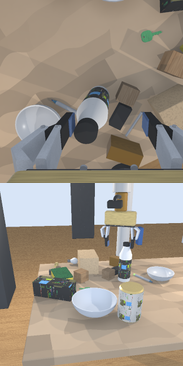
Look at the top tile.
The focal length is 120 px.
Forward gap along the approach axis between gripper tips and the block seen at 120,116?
approximately 12.1 cm
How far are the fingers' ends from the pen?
approximately 18.6 cm
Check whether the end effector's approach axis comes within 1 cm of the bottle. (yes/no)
no
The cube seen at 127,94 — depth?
approximately 27.9 cm
